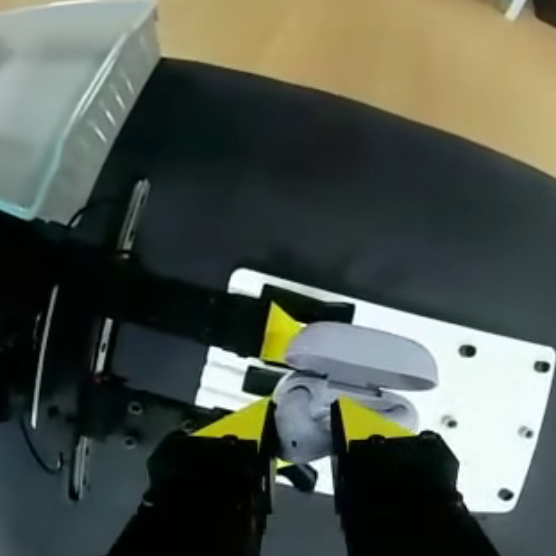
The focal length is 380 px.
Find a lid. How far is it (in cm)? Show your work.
Pixel: (363, 358)
Endpoints: (290, 345), (435, 369)
Apparent span = √((435 - 290)² + (369 - 345)²) = 147 px
Physical span ≈ 4.5 cm
Depth = focal length · physical span / apparent span = 380 · 4.5 / 147 = 11.6 cm
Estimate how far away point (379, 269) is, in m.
0.310
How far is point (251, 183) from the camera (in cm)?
32.1
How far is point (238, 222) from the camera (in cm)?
31.3
